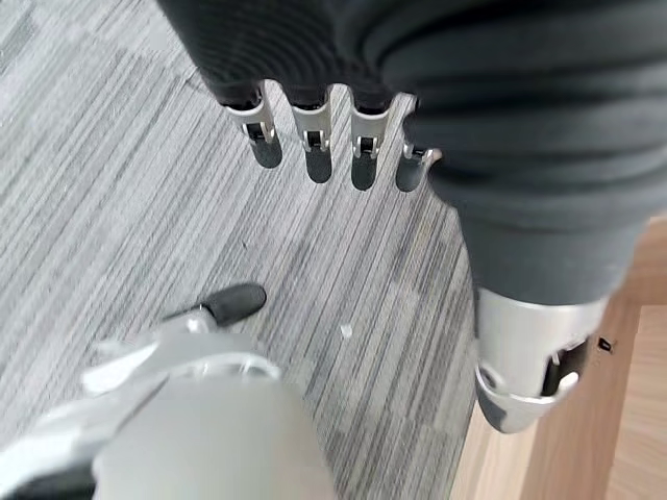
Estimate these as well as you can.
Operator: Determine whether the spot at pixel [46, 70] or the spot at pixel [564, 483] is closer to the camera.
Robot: The spot at pixel [46, 70]
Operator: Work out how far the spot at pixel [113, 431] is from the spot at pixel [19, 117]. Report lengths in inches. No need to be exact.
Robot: Approx. 27 inches
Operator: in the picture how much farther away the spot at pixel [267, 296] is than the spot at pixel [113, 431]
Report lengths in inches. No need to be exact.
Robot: Approx. 19 inches
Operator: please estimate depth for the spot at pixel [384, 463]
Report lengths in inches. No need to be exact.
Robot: Approx. 27 inches
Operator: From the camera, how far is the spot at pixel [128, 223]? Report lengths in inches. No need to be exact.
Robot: Approx. 23 inches
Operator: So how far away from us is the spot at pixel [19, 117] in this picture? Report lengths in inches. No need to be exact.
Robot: Approx. 22 inches
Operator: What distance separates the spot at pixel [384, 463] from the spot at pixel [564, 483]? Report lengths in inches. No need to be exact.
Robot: Approx. 16 inches
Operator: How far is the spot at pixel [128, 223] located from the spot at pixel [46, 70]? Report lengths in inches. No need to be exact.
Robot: Approx. 12 inches
